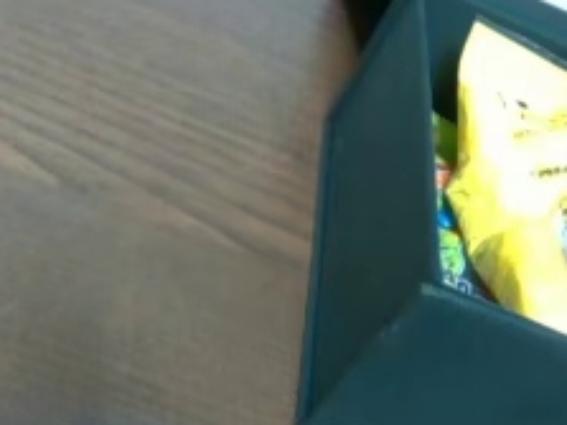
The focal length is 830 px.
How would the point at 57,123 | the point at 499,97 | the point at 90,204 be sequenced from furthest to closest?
the point at 499,97
the point at 57,123
the point at 90,204

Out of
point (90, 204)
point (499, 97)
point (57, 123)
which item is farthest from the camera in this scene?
point (499, 97)

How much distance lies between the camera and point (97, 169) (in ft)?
1.030

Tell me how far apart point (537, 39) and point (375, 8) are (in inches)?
6.10

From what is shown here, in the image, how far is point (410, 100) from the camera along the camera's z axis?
296 mm

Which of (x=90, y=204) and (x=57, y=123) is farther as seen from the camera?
(x=57, y=123)

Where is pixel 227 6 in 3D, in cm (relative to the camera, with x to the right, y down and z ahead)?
(-3.1, -10.5, 44.1)

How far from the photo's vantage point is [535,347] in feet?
0.748

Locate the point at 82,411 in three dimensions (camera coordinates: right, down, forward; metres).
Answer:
(-0.060, 0.059, 0.238)

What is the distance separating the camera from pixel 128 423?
0.242m

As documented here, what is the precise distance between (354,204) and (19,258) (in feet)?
0.403

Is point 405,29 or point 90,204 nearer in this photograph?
point 90,204

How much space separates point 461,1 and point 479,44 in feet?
0.073

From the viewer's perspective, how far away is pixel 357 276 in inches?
10.82

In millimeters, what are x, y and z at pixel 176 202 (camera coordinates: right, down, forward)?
(-42, -3, 320)

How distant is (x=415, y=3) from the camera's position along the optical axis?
0.345 m

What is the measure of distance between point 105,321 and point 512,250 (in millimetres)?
148

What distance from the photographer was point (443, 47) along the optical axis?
0.370 meters

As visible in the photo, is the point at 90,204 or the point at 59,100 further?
the point at 59,100

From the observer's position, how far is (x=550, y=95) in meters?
0.354

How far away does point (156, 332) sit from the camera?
0.888 ft

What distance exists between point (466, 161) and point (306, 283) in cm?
8.0

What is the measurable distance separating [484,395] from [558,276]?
7.3cm
